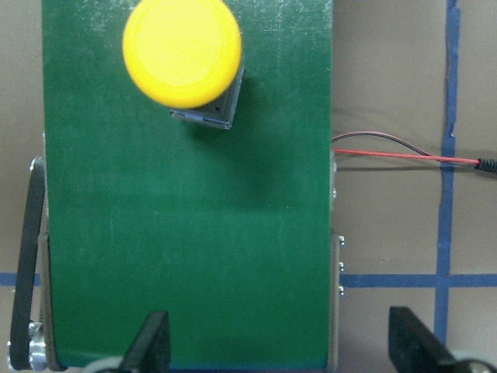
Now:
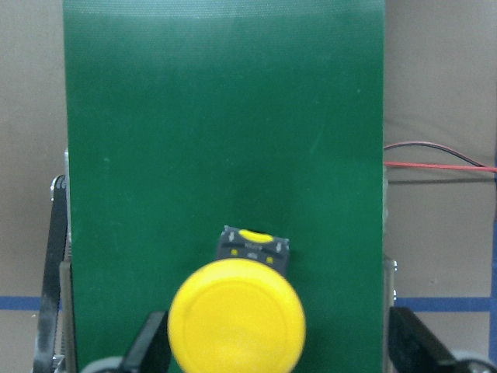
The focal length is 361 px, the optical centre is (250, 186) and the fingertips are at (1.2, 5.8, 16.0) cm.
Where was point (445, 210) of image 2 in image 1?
[394, 195]
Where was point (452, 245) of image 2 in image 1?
[401, 227]
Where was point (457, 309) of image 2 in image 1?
[406, 285]
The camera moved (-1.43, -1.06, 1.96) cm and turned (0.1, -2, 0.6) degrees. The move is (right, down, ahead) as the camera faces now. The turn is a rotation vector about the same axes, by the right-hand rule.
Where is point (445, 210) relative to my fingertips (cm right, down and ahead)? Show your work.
Same point in image 1: (394, 195)
Lens distortion: small
Corrected for the turn = (394, 195) rotated by (-0.1, 2, -0.6) degrees = (409, 194)
Disparity in x = 409 - 445 = -36 px
Pixels from centre = 409 - 250 = 159 px
Depth = (focal length · move right - pixels from centre · move ahead) / disparity = (361 · (-1.43) - 159 · 1.96) / (-36) = (-516.23 - 311.64) / (-36) = -827.87 / (-36) = 23.0 cm
Right of the camera = (x - centre x) · depth / focal length = (445 - 250) · 23.0 / 361 = 12.4 cm
Down from the camera = (y - centre y) · depth / focal length = (210 - 186) · 23.0 / 361 = 1.5 cm
From the fingertips = (right, down, depth) - fingertips = (12.4, 1.5, 23.0) - (1.2, 5.8, 16.0) = (11.2, -4.3, 7.0) cm
If I closed now, would that point be between the fingertips? no
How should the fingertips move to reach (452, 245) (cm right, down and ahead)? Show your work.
Same point in image 1: (401, 227)
Lens distortion: small
Corrected for the turn = (401, 227) rotated by (-0.1, 2, -0.6) degrees = (416, 227)
Disparity in x = 416 - 452 = -36 px
Pixels from centre = 416 - 250 = 166 px
Depth = (focal length · move right - pixels from centre · move ahead) / disparity = (361 · (-1.43) - 166 · 1.96) / (-36) = (-516.23 - 325.36) / (-36) = -841.59 / (-36) = 23.4 cm
Right of the camera = (x - centre x) · depth / focal length = (452 - 250) · 23.4 / 361 = 13.1 cm
Down from the camera = (y - centre y) · depth / focal length = (245 - 186) · 23.4 / 361 = 3.8 cm
From the fingertips = (right, down, depth) - fingertips = (13.1, 3.8, 23.4) - (1.2, 5.8, 16.0) = (11.9, -2.0, 7.4) cm
If I closed now, would that point be between the fingertips? no
